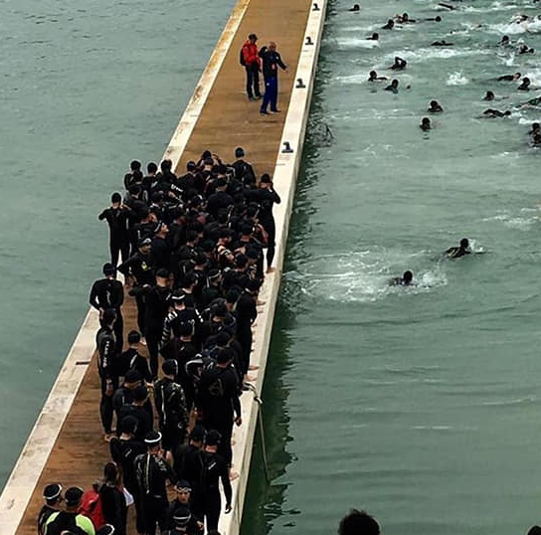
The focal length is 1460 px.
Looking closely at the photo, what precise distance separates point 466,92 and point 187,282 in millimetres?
15875

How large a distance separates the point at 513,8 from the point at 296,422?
23.0 metres

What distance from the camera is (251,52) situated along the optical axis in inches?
1026

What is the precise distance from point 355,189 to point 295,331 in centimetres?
584

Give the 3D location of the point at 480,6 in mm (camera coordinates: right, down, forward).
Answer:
(5463, -6778, 37603)

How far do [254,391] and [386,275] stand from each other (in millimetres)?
5484

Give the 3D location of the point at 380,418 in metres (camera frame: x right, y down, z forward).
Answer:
(1.26, 1.72, 16.79)

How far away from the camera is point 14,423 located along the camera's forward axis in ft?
56.9

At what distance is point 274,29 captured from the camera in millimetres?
33006

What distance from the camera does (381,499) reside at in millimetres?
15116

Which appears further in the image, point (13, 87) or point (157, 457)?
point (13, 87)

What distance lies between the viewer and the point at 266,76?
25258 millimetres

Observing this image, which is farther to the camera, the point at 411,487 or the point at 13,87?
the point at 13,87

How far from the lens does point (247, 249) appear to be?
51.9 ft

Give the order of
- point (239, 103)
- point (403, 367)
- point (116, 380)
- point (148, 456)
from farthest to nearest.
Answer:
point (239, 103) → point (403, 367) → point (116, 380) → point (148, 456)

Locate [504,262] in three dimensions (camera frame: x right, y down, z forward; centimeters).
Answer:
(332, -8, 2070)

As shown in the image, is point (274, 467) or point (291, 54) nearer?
point (274, 467)

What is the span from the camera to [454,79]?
100.0 ft

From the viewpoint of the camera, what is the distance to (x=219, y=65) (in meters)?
29.5

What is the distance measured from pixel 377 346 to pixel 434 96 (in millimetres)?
11977

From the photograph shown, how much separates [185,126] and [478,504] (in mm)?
11318

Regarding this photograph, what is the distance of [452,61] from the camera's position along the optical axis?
105 ft

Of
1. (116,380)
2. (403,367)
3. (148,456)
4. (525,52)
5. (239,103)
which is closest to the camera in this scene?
(148,456)
